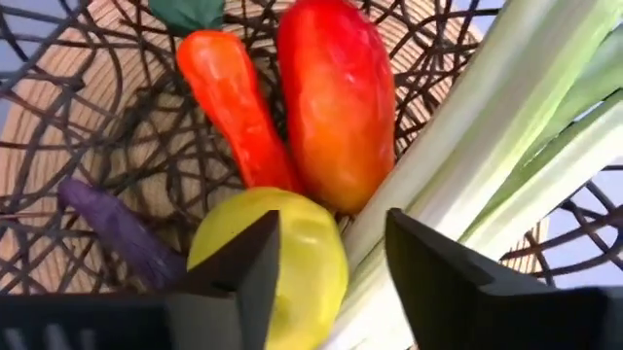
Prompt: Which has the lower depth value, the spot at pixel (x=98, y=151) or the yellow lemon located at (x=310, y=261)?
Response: the yellow lemon located at (x=310, y=261)

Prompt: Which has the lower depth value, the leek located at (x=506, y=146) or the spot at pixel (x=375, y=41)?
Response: the leek located at (x=506, y=146)

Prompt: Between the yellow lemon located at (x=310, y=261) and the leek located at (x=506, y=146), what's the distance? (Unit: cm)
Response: about 8.4 cm

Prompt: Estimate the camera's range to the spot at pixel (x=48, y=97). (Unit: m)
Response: about 0.165 m

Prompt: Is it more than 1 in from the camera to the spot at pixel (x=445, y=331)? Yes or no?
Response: yes

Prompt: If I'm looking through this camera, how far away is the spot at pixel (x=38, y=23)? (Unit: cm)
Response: about 14.9 cm

